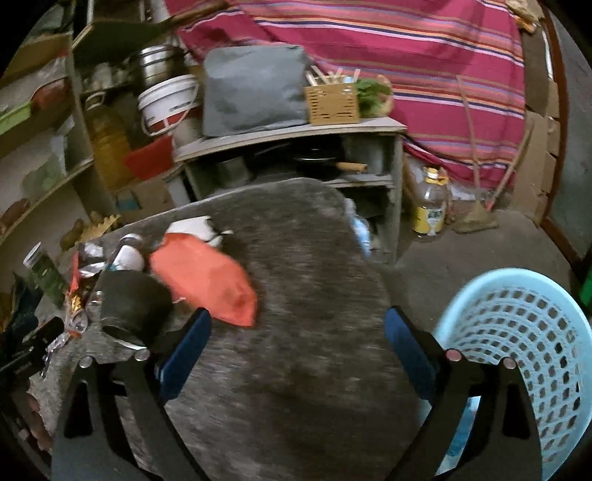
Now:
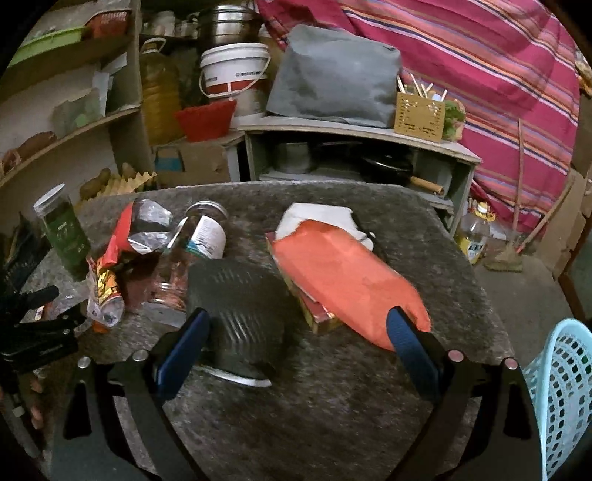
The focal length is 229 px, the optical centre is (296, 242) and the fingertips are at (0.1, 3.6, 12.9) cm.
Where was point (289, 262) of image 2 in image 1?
[160, 267]
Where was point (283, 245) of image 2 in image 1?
[156, 255]
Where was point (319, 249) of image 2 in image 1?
[179, 253]
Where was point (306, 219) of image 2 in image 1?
[170, 233]
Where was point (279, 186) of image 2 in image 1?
[191, 207]
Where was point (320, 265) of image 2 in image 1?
[180, 264]
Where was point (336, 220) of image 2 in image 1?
[195, 228]
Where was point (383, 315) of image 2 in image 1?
[215, 293]
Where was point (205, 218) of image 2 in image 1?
[125, 246]
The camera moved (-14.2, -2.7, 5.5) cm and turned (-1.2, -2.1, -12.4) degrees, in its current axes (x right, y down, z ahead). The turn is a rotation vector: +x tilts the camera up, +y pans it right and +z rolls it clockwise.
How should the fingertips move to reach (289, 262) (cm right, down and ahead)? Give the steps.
Same point in image 1: (160, 267)
Lens distortion: too large to triangulate
Estimated depth ~ 17.3 cm
Right of the camera = (x - centre x) * depth / focal length = (289 - 296) * 17.3 / 229 = -0.5 cm
Down from the camera = (y - centre y) * depth / focal length = (262 - 242) * 17.3 / 229 = 1.5 cm
From the fingertips = (right, down, depth) - fingertips = (-0.5, 1.5, 17.3) - (0.1, 3.6, 12.9) = (-0.6, -2.1, 4.4) cm
If I closed now, would that point be between the fingertips? no
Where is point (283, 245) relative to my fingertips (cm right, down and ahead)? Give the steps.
Same point in image 1: (156, 255)
Lens distortion: too large to triangulate
Estimated depth ~ 18.0 cm
Right of the camera = (x - centre x) * depth / focal length = (283 - 296) * 18.0 / 229 = -1.0 cm
Down from the camera = (y - centre y) * depth / focal length = (245 - 242) * 18.0 / 229 = 0.2 cm
From the fingertips = (right, down, depth) - fingertips = (-1.0, 0.2, 18.0) - (0.1, 3.6, 12.9) = (-1.1, -3.4, 5.1) cm
If I closed now, would that point be between the fingertips? no
